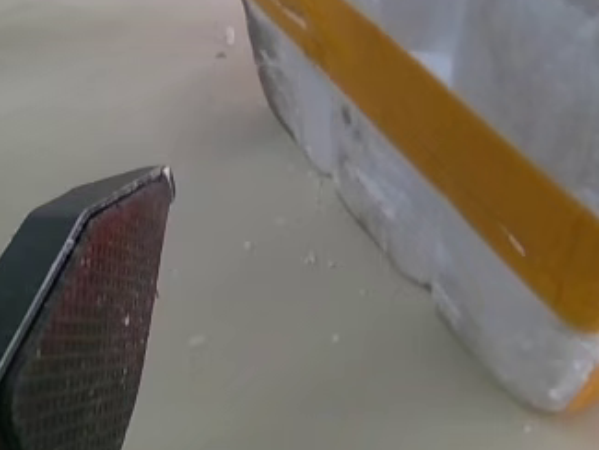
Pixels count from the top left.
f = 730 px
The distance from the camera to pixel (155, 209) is 9.7 centimetres.
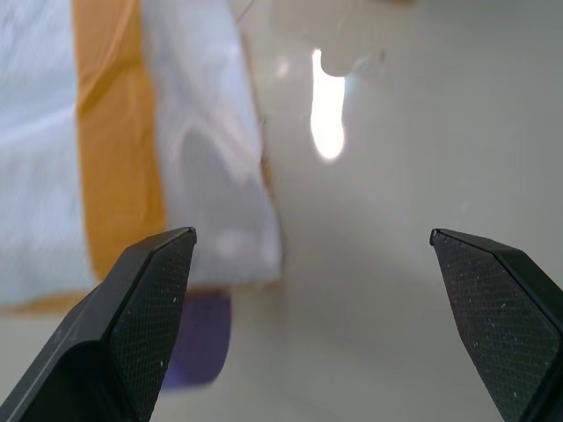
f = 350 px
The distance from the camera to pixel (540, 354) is 6.1 centimetres.
